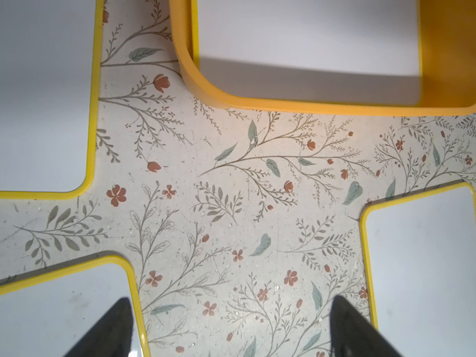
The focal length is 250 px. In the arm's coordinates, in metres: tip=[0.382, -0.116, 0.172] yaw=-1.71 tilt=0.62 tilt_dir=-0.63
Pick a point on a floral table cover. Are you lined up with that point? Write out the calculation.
Floral table cover: pixel (228, 198)
Spot straight below the gripper: (178, 234)
Gap right in the picture ≈ 0.049 m
Gap up in the picture ≈ 0.031 m
Picture right, in the arm's axes = (cos(yaw), sin(yaw)) = (cos(-1.71), sin(-1.71)) = (-0.139, -0.990)
Picture up, in the arm's axes = (-sin(yaw), cos(yaw)) = (0.990, -0.139)
Move = gap right × picture right + gap up × picture up = 0.049 × (-0.139, -0.990) + 0.031 × (0.990, -0.139) = (0.024, -0.053) m
Target = tip + move = (0.382, -0.116) + (0.024, -0.053) = (0.406, -0.169) m
Distance to move = √(0.024² + (-0.053)²) = 0.058 m
Lined up (within 0.02 m)? 0.058 ≥ 0.02, so no
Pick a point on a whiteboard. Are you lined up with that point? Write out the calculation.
Whiteboard: pixel (421, 243)
Spot straight below the gripper: (178, 234)
Gap right in the picture ≈ 0.322 m
Gap up in the picture ≈ -0.032 m
Picture right, in the arm's axes = (cos(yaw), sin(yaw)) = (cos(-1.71), sin(-1.71)) = (-0.139, -0.990)
Picture up, in the arm's axes = (-sin(yaw), cos(yaw)) = (0.990, -0.139)
Move = gap right × picture right + gap up × picture up = 0.322 × (-0.139, -0.990) + (-0.032) × (0.990, -0.139) = (-0.076, -0.314) m
Target = tip + move = (0.382, -0.116) + (-0.076, -0.314) = (0.306, -0.430) m
Distance to move = √((-0.076)² + (-0.314)²) = 0.323 m
Lined up (within 0.02 m)? 0.323 ≥ 0.02, so no
